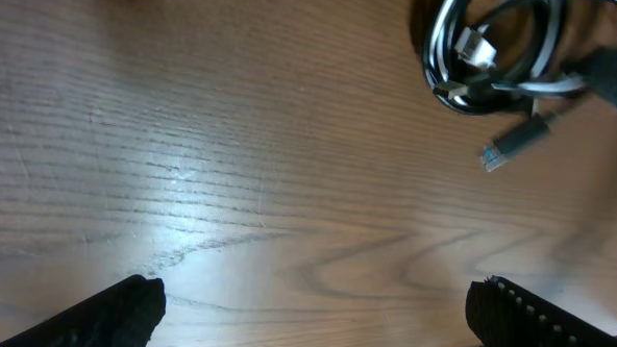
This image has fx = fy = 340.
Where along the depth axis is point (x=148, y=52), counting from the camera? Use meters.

0.154 meters

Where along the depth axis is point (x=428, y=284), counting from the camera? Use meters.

0.328 meters

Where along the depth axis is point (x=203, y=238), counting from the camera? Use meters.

0.210 meters

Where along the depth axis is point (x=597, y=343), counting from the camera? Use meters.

0.059 meters

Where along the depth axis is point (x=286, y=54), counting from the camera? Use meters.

0.176 meters

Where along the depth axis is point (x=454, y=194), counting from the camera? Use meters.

0.278 meters

